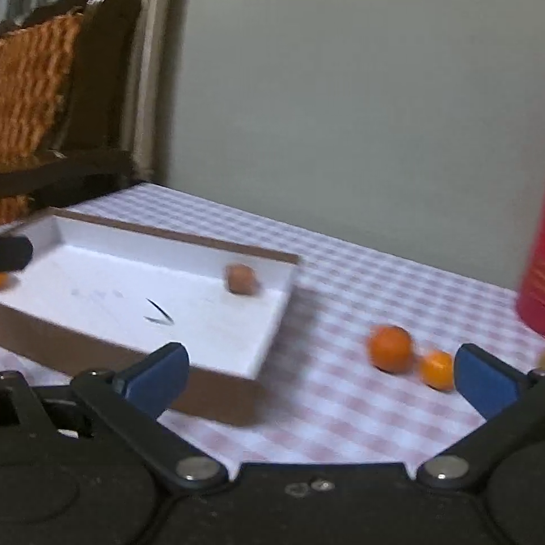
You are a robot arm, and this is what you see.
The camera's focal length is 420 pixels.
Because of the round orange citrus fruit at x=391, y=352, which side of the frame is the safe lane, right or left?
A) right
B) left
B)
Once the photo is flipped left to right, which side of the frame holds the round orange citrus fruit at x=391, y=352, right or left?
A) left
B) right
A)
